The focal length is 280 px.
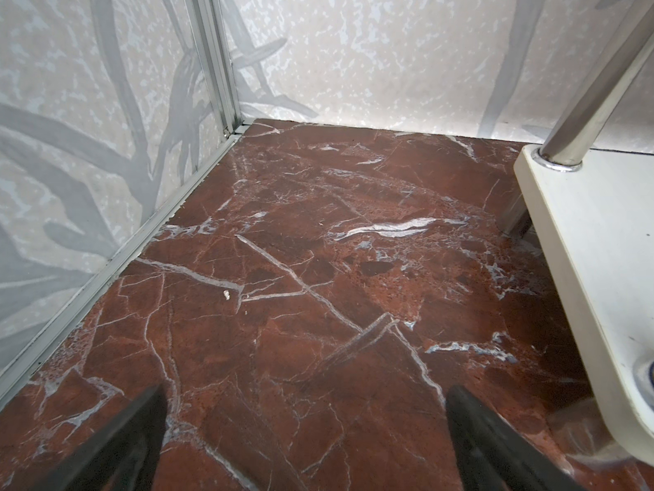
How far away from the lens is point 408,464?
0.486 ft

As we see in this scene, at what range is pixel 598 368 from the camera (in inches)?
4.86

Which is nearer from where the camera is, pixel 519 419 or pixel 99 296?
pixel 519 419

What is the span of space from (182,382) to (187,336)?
30 mm

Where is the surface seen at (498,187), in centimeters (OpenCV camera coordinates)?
(18.0, -5.7, 30.5)

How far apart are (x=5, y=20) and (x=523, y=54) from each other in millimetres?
497

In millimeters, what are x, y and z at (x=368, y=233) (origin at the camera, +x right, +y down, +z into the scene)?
(38, -10, 260)

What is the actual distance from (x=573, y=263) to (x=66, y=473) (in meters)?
0.209

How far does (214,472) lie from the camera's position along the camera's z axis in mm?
142

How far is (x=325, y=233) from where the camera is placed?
0.259 metres

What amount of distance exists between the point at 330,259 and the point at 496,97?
0.321 metres

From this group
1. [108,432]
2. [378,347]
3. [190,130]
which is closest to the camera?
[108,432]

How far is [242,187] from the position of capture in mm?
306

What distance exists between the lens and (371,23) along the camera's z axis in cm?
35.1

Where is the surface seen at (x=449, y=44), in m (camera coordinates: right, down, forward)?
(0.149, -0.230, 0.349)

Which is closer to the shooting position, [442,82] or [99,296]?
[99,296]

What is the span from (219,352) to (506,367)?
0.185 meters

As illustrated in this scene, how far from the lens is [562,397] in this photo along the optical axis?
171 millimetres

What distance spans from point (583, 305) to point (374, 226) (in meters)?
0.154

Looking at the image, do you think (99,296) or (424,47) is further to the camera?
(424,47)

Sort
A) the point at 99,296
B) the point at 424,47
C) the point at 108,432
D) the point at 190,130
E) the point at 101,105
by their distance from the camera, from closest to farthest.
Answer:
1. the point at 108,432
2. the point at 99,296
3. the point at 101,105
4. the point at 424,47
5. the point at 190,130

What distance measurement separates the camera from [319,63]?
39.1 cm

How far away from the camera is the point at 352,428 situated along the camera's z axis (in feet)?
0.517
